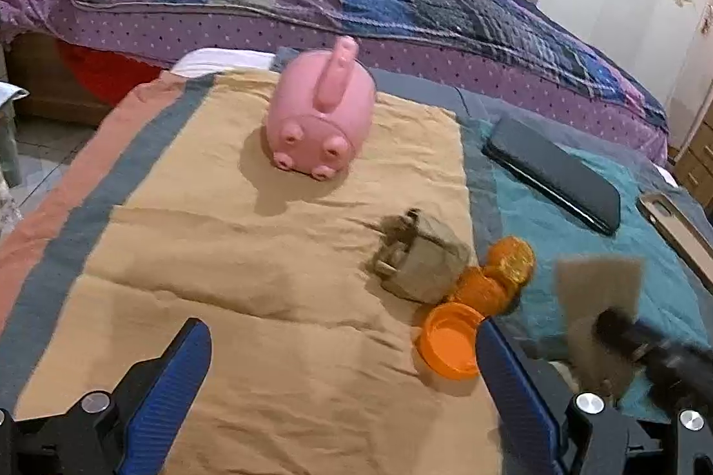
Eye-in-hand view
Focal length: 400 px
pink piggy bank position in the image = (x=322, y=118)
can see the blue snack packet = no
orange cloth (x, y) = (x=245, y=325)
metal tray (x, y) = metal tray not found
